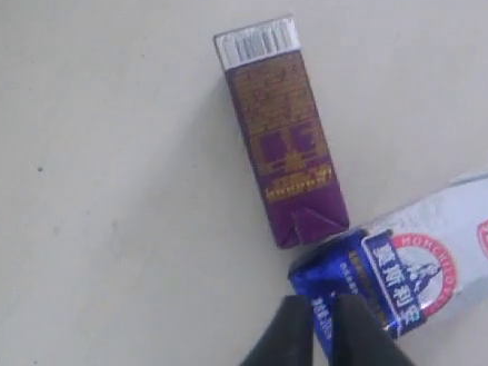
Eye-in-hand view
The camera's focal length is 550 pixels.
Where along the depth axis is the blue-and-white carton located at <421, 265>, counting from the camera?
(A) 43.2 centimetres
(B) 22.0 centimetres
B
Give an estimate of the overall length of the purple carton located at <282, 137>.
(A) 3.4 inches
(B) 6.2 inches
A
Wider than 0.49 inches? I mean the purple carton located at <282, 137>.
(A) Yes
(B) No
A
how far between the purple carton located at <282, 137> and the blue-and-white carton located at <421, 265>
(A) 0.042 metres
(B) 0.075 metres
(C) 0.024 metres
B
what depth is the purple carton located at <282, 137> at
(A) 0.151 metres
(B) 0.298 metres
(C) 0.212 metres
C
